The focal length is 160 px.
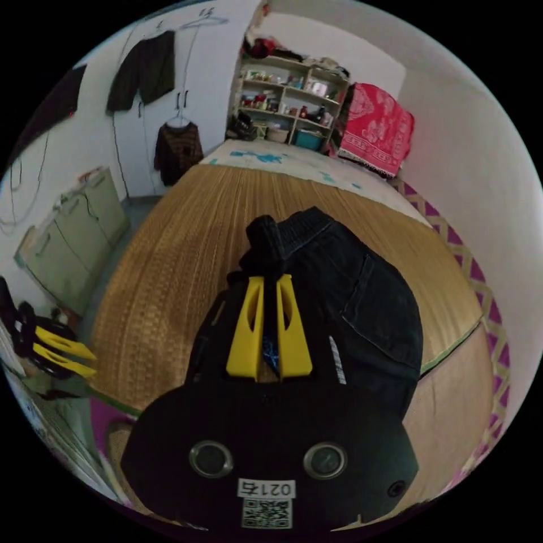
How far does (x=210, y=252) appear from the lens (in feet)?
1.144

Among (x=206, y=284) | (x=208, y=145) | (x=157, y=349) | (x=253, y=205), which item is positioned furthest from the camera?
(x=208, y=145)

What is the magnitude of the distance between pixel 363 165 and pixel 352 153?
23.4 cm

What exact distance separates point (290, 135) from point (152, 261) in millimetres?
2118

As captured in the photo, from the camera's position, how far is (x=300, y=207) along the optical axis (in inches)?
21.81

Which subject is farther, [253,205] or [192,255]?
[253,205]

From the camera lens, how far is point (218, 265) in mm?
331

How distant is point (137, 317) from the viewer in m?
0.227

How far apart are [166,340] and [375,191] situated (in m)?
1.561

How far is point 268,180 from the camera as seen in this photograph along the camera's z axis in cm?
66.0

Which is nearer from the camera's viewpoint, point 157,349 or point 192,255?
point 157,349

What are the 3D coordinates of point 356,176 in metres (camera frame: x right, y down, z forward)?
(0.769, -0.900, 1.182)

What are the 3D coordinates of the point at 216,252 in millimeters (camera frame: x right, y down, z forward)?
(-128, -52, 351)

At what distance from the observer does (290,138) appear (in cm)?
153.8

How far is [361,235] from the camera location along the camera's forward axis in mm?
535

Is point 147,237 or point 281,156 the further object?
point 281,156

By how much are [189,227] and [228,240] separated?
119 millimetres

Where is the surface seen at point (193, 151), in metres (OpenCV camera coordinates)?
(-0.809, -1.260, 1.216)

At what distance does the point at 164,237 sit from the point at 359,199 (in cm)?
97.9

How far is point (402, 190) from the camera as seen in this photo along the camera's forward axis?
1426 mm

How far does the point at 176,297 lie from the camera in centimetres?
26.9

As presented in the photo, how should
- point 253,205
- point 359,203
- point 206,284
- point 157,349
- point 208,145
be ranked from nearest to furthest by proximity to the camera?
point 157,349, point 206,284, point 253,205, point 359,203, point 208,145

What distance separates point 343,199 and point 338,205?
4.58 inches
